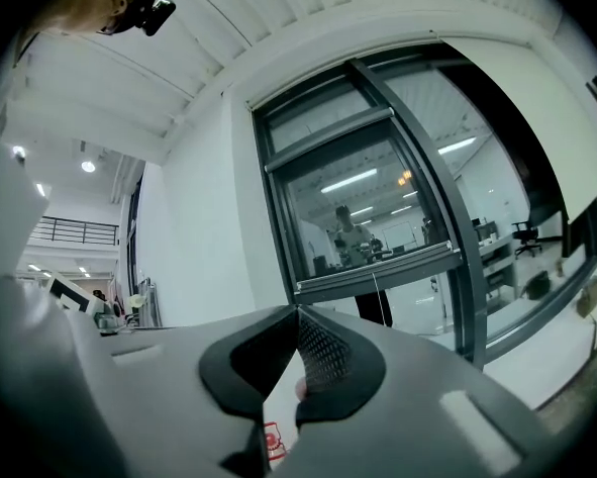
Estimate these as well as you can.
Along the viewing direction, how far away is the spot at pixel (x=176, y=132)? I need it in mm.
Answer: approx. 1068 mm
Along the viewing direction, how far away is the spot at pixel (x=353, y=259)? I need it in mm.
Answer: approx. 663 mm
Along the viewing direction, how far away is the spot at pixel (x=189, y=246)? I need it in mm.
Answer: approx. 759 mm
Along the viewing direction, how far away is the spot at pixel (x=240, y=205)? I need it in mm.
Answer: approx. 624 mm
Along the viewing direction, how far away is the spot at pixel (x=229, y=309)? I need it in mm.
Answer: approx. 577 mm
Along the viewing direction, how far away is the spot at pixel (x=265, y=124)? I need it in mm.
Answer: approx. 1021 mm
